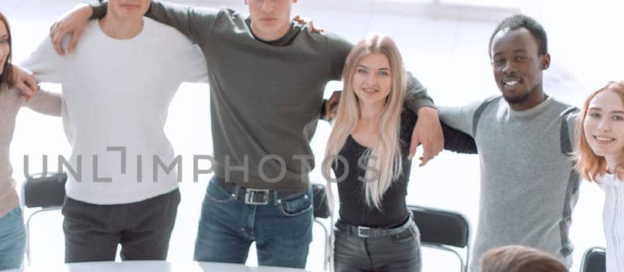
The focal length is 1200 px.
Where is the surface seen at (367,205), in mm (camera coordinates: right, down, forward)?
(184, 230, 4009)

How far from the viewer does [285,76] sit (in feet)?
13.3

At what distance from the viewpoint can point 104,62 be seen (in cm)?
404

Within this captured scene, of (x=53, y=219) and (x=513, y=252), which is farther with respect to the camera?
(x=53, y=219)

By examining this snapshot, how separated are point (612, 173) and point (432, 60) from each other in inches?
206

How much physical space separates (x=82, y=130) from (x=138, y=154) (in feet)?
0.70

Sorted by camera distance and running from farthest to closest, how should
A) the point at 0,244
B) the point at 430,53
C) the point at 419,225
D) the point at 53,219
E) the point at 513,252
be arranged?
the point at 430,53, the point at 53,219, the point at 419,225, the point at 0,244, the point at 513,252

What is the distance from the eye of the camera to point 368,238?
402 cm

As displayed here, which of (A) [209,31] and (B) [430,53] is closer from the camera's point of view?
(A) [209,31]

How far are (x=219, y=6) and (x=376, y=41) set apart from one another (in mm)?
6176

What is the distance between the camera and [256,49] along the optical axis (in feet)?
13.4

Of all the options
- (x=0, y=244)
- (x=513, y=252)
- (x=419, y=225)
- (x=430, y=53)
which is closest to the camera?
(x=513, y=252)

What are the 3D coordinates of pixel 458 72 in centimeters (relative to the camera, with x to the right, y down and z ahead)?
(103, -45, 861)

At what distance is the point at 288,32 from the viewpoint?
411cm

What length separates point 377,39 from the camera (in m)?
4.00

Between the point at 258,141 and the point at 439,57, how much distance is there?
4.99m

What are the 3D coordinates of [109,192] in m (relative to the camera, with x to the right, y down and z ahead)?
(-0.69, 0.19, 4.07)

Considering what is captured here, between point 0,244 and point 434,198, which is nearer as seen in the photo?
point 0,244

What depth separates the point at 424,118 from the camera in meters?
4.00

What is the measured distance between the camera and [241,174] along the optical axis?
4.09 metres

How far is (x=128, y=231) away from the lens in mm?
4174

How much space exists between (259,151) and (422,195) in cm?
271

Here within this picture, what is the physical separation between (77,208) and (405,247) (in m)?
1.14
